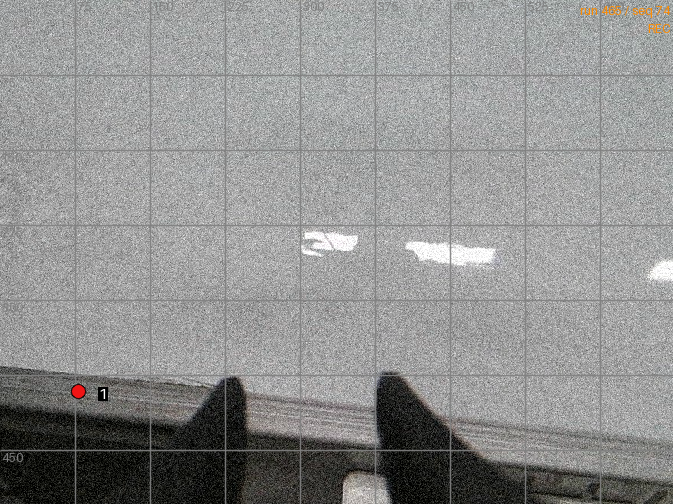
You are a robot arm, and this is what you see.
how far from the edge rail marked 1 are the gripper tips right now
198 mm
